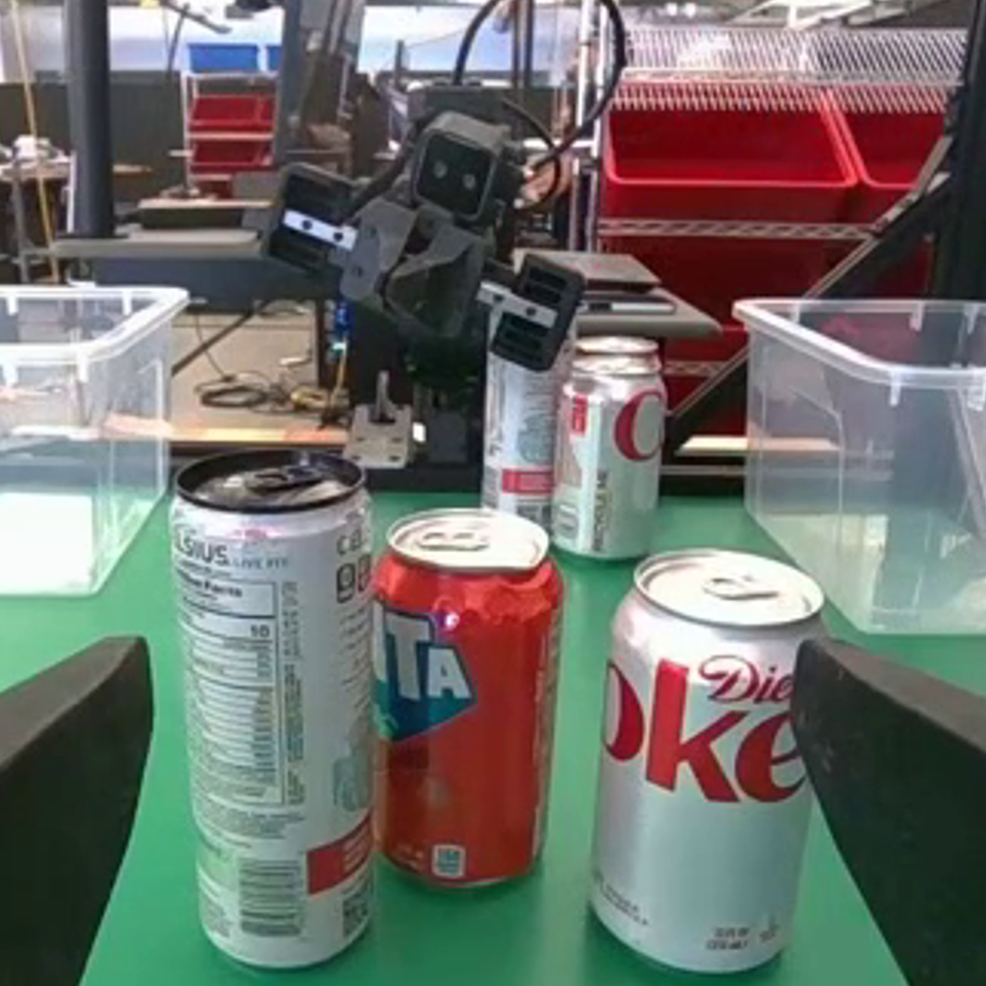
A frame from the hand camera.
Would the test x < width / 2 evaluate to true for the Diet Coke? no
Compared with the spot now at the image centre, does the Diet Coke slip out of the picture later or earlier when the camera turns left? earlier
